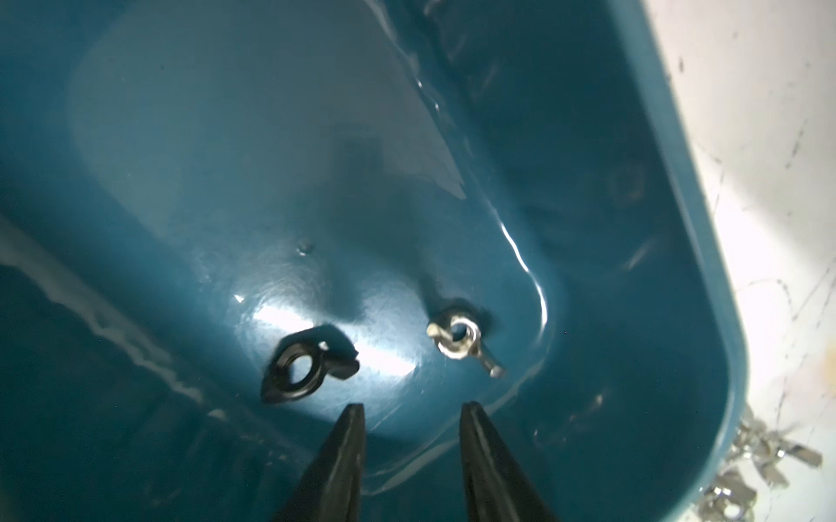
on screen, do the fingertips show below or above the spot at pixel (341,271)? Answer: Below.
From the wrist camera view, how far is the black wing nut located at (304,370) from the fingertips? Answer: 5.2 centimeters.
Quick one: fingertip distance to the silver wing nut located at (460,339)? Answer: 4.3 centimeters.
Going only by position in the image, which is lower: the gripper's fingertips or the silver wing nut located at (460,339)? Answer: The gripper's fingertips.
